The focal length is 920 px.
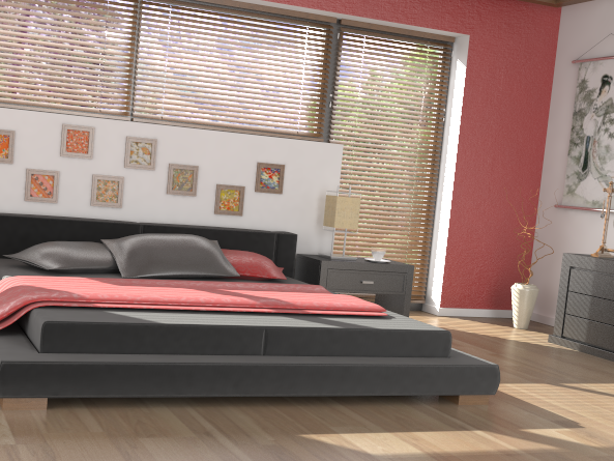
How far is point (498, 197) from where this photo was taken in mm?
7167

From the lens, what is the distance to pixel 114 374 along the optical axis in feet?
11.2

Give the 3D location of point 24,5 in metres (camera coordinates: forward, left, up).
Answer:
(5.75, 1.78, 1.42)

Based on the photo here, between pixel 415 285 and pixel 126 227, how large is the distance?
2479 millimetres

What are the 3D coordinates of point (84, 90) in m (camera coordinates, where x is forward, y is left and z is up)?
(6.01, 1.47, 0.92)

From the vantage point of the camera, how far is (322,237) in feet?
21.2

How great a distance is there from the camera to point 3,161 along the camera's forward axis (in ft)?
18.0

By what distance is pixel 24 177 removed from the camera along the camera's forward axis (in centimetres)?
556

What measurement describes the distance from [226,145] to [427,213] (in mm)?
1824

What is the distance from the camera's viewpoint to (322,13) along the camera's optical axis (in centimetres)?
654

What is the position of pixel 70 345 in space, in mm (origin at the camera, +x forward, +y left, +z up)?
(3477, 909, -442)

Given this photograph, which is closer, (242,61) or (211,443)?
(211,443)

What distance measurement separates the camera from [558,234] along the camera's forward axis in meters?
7.09

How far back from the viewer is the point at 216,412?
354 centimetres

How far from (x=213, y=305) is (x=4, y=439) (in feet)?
4.36

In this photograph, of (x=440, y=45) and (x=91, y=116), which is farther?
(x=440, y=45)

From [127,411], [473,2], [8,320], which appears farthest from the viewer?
[473,2]

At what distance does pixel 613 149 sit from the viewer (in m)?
6.62

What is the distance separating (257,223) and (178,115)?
2.97 ft

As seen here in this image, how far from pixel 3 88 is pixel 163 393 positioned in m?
3.03

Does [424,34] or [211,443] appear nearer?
[211,443]

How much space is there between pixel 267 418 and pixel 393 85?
12.8 feet

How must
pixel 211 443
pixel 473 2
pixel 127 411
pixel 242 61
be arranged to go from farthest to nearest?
pixel 473 2, pixel 242 61, pixel 127 411, pixel 211 443
